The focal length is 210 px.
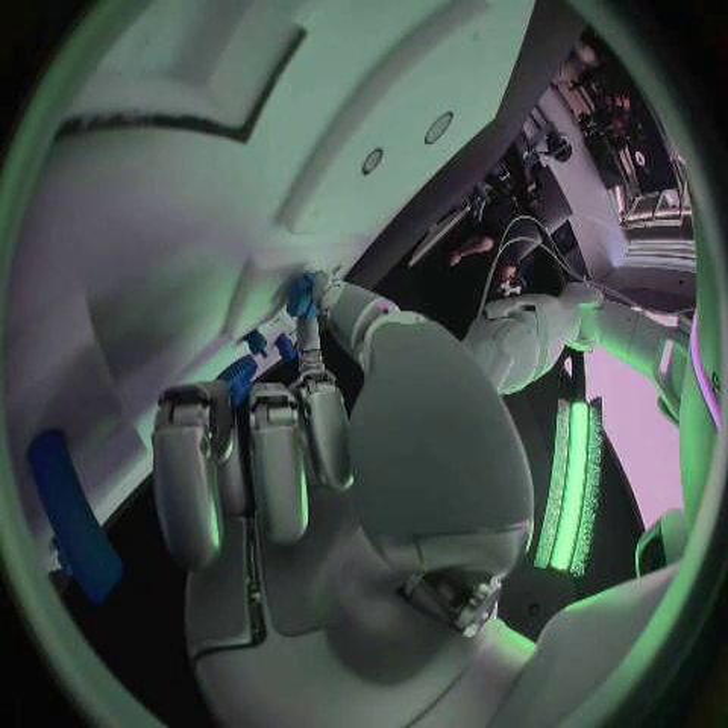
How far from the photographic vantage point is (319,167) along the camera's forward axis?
64 mm

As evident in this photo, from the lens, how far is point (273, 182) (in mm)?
60

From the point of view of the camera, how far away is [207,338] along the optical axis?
0.321 feet

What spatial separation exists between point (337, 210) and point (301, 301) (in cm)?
5.2

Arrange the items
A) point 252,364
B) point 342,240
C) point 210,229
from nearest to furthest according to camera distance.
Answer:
point 210,229
point 342,240
point 252,364

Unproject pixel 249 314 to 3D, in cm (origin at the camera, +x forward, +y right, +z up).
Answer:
(10.6, -6.3, 2.3)

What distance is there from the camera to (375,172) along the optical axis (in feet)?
0.287

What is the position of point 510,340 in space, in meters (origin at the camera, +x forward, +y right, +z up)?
(0.201, 0.178, 0.022)

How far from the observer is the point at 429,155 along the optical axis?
0.365 feet

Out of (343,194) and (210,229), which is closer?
(210,229)

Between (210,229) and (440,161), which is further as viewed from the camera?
(440,161)

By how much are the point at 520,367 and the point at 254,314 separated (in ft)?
0.915

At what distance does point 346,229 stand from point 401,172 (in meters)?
0.048

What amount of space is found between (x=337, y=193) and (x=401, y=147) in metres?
0.041

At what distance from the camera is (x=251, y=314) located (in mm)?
107

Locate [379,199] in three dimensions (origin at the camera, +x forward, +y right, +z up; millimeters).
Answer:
(123, 14, 91)

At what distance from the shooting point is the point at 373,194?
0.110 m

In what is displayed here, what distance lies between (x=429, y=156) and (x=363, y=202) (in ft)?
0.214

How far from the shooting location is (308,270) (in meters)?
0.130

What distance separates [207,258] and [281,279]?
0.051 metres

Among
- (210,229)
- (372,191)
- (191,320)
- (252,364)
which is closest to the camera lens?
(210,229)

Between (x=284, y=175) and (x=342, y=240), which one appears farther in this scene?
(x=342, y=240)

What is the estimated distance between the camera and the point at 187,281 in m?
0.058
